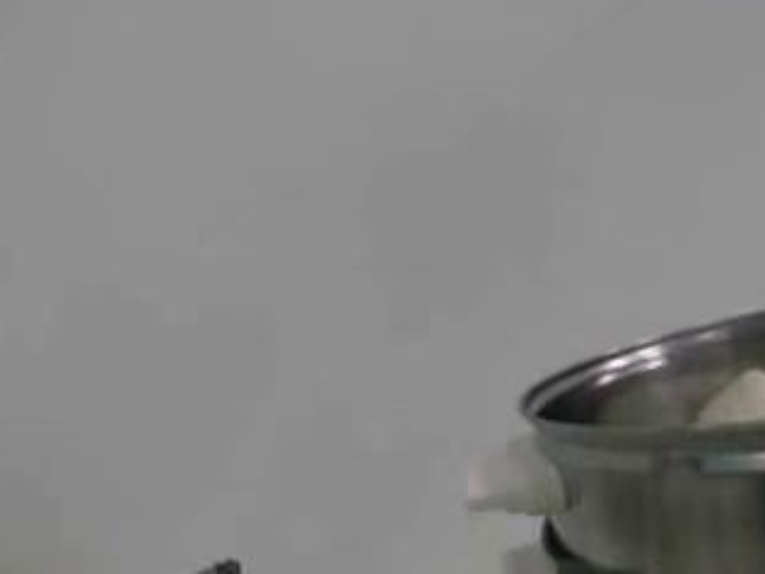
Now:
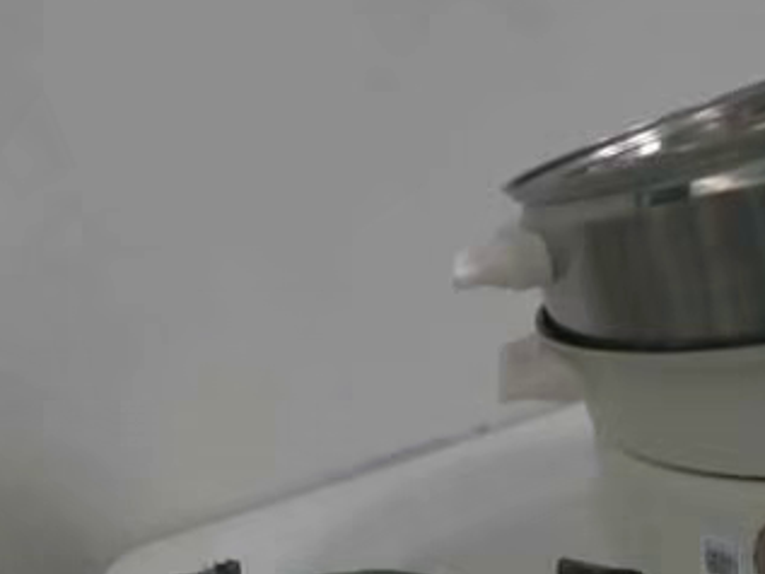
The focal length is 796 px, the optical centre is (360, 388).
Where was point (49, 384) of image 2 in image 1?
[36, 520]
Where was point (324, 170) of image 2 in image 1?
[334, 335]
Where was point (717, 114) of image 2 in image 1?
[723, 337]
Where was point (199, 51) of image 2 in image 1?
[224, 214]
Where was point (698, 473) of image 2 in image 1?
out of view
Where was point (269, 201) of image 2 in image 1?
[277, 360]
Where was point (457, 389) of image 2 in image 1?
[448, 560]
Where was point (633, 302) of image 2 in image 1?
[645, 554]
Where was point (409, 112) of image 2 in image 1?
[421, 288]
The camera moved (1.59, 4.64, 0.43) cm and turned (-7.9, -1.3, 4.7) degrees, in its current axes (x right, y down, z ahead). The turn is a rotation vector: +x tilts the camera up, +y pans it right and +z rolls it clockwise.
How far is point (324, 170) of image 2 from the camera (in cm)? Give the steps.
Match in image 1: (334, 335)
Lens distortion: small
Corrected for the turn = (334, 335) rotated by (7.9, 1.3, -4.7) degrees = (343, 225)
Parallax in y = 225 - 170 = 55 px
Pixels from centre = 225 - 388 = -163 px
Depth = (focal length * move down - pixels from centre * move ahead) / parallax = (796 * 4.64 - (-163) * 0.43) / 55 = (3693.44 - (-70.09)) / 55 = 3763.53 / 55 = 68.4 cm
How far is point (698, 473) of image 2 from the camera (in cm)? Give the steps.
Match in image 1: out of view, so can't triangulate
Estimated depth ~ 32.4 cm
